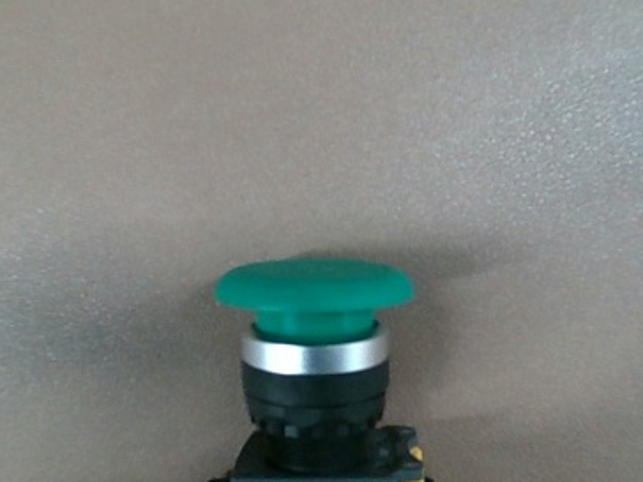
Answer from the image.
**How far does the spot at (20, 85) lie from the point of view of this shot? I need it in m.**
About 0.158m from the camera.

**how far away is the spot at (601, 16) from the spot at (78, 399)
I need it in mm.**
144mm or so.

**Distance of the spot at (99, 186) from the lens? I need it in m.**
That's 0.157m.

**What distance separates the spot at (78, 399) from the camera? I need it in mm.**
158mm.

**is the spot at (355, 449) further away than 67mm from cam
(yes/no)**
yes

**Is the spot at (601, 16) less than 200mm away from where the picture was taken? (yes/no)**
yes

